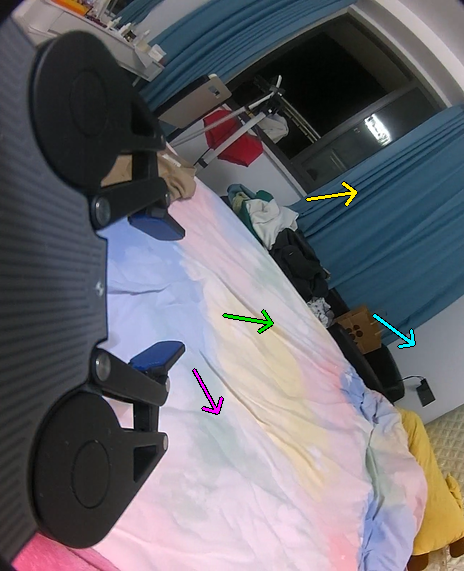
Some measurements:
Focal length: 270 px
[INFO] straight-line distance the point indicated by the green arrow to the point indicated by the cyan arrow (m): 1.63
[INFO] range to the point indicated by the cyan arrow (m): 1.62
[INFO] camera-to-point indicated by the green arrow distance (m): 0.58
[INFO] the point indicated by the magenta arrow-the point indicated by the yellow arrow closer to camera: point indicated by the magenta arrow
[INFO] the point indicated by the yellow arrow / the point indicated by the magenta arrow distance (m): 1.65
